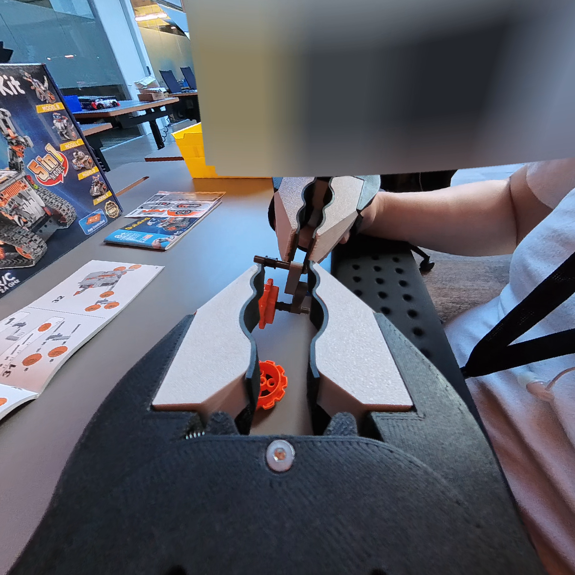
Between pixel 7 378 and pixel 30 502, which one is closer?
pixel 30 502

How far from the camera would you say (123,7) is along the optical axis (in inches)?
186.60

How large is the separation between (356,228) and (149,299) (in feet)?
0.827

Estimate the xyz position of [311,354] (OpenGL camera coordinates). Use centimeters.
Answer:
(0.8, -2.2, -7.8)

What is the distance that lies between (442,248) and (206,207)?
1.355 ft

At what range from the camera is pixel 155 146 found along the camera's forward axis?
176.24 inches

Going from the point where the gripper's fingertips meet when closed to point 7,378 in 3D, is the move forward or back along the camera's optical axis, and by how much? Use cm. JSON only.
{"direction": "forward", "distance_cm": 6.7}

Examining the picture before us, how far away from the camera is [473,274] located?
1.347 meters

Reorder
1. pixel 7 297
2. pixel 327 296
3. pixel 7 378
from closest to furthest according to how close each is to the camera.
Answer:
pixel 327 296
pixel 7 378
pixel 7 297

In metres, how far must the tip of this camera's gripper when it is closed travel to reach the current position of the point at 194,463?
0.117

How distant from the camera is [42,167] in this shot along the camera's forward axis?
343 millimetres

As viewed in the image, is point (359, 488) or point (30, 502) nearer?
point (359, 488)

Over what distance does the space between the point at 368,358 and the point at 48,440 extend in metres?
0.249

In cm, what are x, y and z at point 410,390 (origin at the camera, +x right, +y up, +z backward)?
(3.4, -2.9, -6.7)

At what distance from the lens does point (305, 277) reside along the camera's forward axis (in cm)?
28.5

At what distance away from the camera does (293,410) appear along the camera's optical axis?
18.5 centimetres

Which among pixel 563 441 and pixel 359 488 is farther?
pixel 563 441

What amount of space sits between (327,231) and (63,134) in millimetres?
466

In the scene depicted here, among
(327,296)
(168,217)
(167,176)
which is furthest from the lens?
(167,176)

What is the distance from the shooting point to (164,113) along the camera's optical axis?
2639 millimetres

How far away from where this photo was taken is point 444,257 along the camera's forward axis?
1.498 metres

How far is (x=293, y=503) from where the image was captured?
1.72 inches

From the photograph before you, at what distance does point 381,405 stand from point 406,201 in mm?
304

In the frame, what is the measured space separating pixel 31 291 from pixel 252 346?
15.94 inches

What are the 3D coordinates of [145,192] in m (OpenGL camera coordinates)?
(-0.340, 0.227, -0.576)

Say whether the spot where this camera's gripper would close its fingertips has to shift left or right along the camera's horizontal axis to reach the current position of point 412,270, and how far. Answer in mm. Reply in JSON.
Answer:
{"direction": "right", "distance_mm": 140}

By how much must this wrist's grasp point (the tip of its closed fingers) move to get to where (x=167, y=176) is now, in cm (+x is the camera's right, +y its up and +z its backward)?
(-32.9, 29.2, -51.1)
